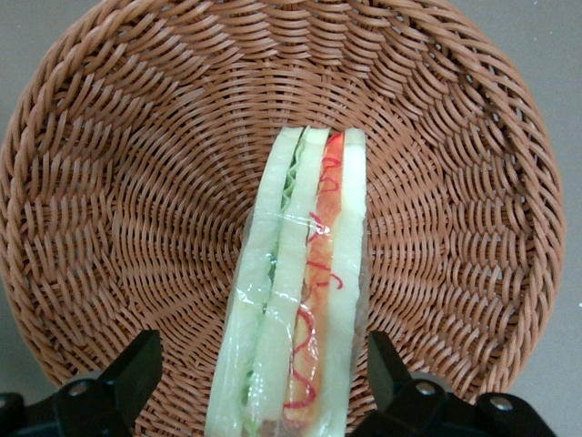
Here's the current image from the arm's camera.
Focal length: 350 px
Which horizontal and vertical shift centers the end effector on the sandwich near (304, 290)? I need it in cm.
1.6cm to the right; 2.9cm up.
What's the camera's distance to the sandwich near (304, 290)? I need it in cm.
14.0cm.
